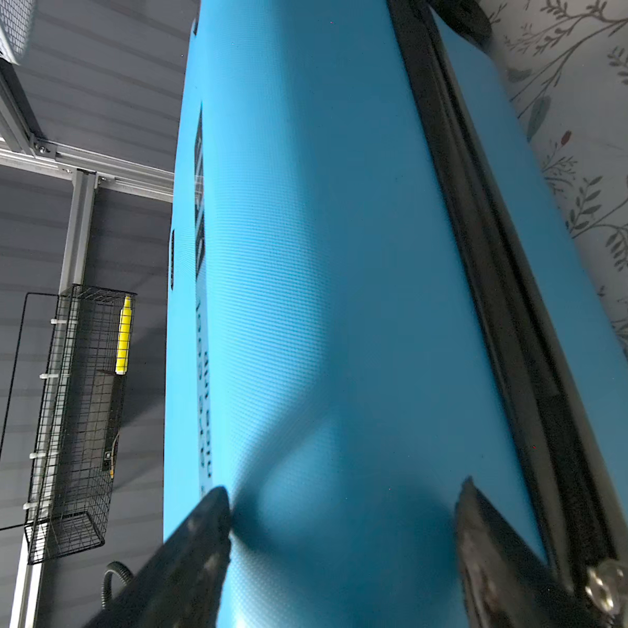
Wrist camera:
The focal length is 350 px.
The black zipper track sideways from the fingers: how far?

Right by 7.2 centimeters.

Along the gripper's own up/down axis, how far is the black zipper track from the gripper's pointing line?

Down by 2.2 centimeters.

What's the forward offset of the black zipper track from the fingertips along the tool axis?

0.8 centimeters.

